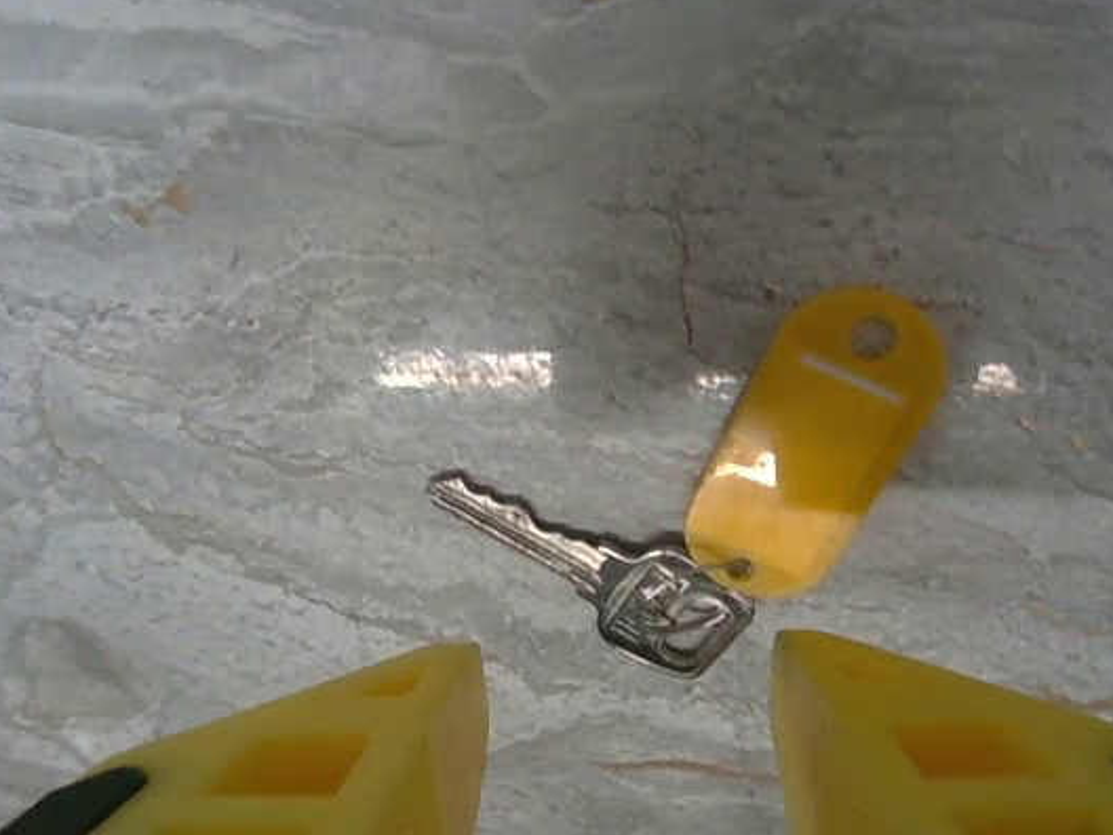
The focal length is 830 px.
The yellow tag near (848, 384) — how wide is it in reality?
0.9 inches

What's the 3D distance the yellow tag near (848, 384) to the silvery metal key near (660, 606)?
1.9 inches

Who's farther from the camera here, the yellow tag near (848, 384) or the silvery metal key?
the silvery metal key

